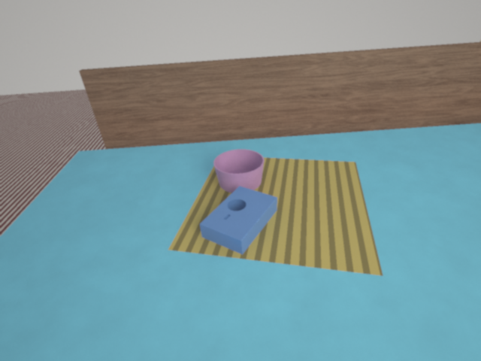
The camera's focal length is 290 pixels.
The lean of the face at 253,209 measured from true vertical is 90°.
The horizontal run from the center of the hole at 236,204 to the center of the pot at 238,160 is 12 centimeters.
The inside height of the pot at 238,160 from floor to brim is 5 centimeters.
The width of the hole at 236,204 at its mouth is 3 centimeters.
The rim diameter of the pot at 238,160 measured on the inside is 10 centimeters.
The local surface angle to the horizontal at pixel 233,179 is 82°.
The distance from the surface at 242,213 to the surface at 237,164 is 19 centimeters.
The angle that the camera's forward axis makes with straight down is 57°.
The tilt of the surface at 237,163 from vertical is 8°.
